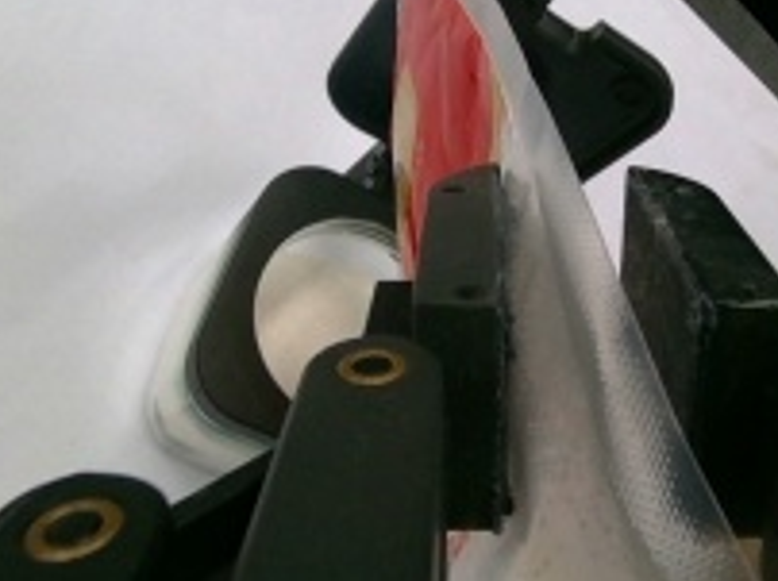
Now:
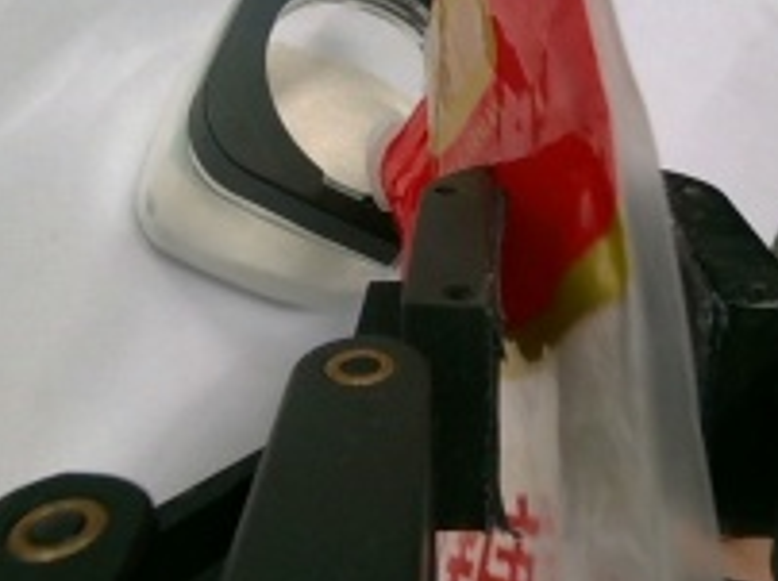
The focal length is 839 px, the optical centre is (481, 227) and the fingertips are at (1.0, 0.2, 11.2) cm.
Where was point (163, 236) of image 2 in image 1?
[169, 443]
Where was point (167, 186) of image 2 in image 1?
[171, 406]
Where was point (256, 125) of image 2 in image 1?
[240, 376]
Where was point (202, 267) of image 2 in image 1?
[208, 469]
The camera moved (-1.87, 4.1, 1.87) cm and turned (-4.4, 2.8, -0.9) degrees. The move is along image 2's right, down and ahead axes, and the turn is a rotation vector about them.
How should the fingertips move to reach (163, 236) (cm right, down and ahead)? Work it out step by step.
Match in image 1: (169, 443)
Lens distortion: small
Corrected for the turn = (169, 443) rotated by (4.4, -2.8, 0.9) degrees = (124, 374)
Disparity in y = 374 - 236 = 138 px
Pixels from centre = 374 - 227 = 147 px
Depth = (focal length × move down - pixels from centre × move ahead) / disparity = (839 × 4.1 - 147 × 1.87) / 138 = (3439.9 - 274.89) / 138 = 3165.01 / 138 = 22.9 cm
Right of the camera = (x - centre x) × depth / focal length = (163 - 481) × 22.9 / 839 = -8.7 cm
Down from the camera = (y - centre y) × depth / focal length = (236 - 227) × 22.9 / 839 = 0.2 cm
From the fingertips = (right, down, depth) - fingertips = (-8.7, 0.2, 22.9) - (1.0, 0.2, 11.2) = (-9.7, 0.0, 11.7) cm
Between the fingers? no
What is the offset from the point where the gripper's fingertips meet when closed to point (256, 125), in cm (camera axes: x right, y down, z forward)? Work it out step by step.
Match in image 1: (240, 376)
Lens distortion: small
Corrected for the turn = (240, 376) rotated by (4.4, -2.8, 0.9) degrees = (196, 308)
Disparity in y = 308 - 125 = 183 px
Pixels from centre = 308 - 227 = 81 px
Depth = (focal length × move down - pixels from centre × move ahead) / disparity = (839 × 4.1 - 81 × 1.87) / 183 = (3439.9 - 151.47) / 183 = 3288.43 / 183 = 18.0 cm
Right of the camera = (x - centre x) × depth / focal length = (256 - 481) × 18.0 / 839 = -4.8 cm
Down from the camera = (y - centre y) × depth / focal length = (125 - 227) × 18.0 / 839 = -2.2 cm
From the fingertips = (right, down, depth) - fingertips = (-4.8, -2.2, 18.0) - (1.0, 0.2, 11.2) = (-5.8, -2.4, 6.8) cm
Between the fingers? no
